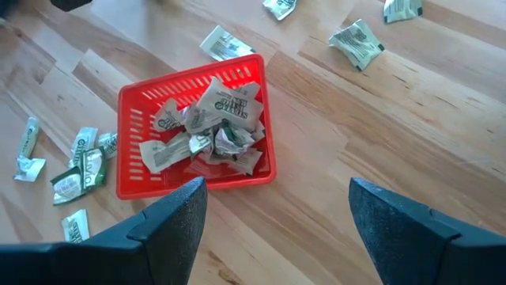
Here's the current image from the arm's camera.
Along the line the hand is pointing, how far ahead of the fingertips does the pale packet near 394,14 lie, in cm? 19.0
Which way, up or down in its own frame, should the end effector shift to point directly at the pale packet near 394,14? up
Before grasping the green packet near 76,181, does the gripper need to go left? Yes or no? yes
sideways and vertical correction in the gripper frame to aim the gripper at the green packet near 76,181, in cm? left: 24.0; down: 10.3
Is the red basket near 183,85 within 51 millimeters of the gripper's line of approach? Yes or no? no
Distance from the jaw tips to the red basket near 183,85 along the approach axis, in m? 0.168
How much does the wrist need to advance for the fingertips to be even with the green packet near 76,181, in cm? 18.9
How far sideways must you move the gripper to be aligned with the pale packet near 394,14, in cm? right: 12.6
